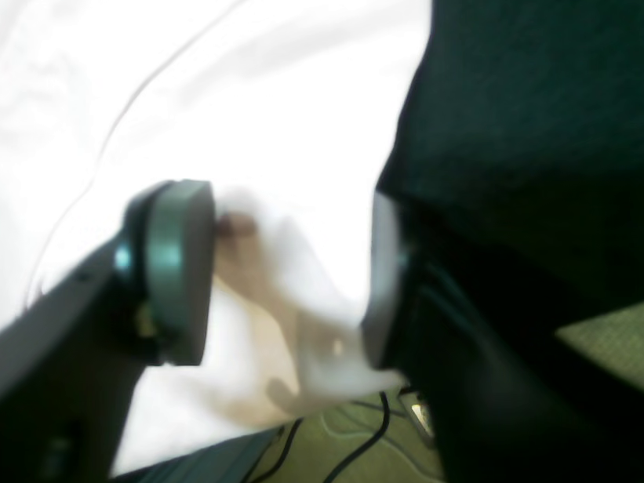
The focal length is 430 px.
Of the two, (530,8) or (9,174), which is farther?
(9,174)

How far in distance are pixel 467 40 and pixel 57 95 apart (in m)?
0.13

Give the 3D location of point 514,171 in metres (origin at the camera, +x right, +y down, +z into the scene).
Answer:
(0.042, -0.015, 0.099)

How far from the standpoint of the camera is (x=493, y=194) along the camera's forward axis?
102 millimetres

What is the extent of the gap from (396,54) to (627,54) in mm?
44

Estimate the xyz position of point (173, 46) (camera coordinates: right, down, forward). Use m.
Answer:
(-0.043, -0.057, 0.122)

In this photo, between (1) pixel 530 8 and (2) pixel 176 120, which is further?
(2) pixel 176 120

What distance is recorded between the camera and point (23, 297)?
18.6cm

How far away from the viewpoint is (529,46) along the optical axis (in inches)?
3.63

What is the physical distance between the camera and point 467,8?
9.4cm

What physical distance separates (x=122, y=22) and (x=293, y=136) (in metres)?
0.07

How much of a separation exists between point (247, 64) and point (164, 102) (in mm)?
31

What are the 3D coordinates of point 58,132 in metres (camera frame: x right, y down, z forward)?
(-0.097, -0.040, 0.149)

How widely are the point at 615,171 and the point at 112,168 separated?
14.2 centimetres

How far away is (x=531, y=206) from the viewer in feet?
0.33

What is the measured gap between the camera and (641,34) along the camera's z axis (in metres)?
0.09

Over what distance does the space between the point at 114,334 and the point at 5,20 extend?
140 mm

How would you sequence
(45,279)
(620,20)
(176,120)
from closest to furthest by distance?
(620,20)
(176,120)
(45,279)

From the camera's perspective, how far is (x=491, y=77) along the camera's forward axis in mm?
96

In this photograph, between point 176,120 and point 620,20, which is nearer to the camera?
point 620,20

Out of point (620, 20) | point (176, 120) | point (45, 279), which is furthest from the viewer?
point (45, 279)

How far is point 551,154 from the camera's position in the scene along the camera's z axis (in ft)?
0.32

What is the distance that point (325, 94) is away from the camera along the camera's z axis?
11.0 cm
